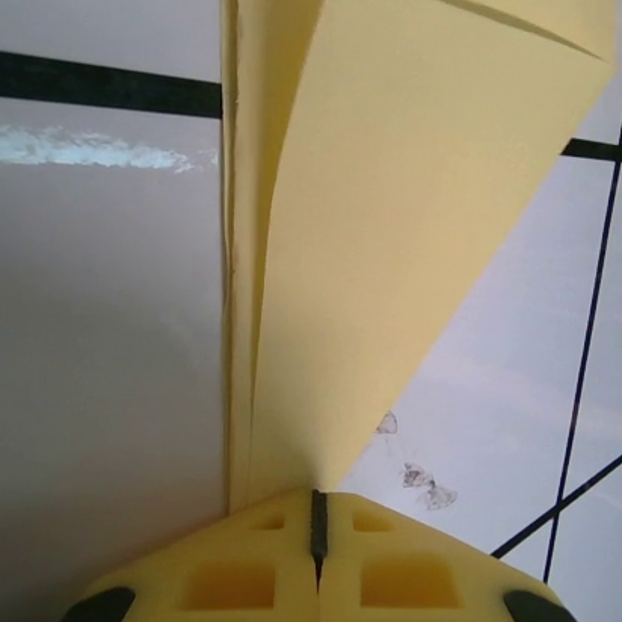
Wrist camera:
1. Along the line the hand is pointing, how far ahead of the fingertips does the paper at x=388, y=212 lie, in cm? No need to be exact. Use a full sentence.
Along where the gripper points, the separation between its tips and the paper at x=388, y=212 is 2 cm.
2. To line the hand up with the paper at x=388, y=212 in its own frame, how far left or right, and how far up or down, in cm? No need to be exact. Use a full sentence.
The alignment correction needed for the paper at x=388, y=212 in gripper coordinates is 1 cm right and 4 cm up.
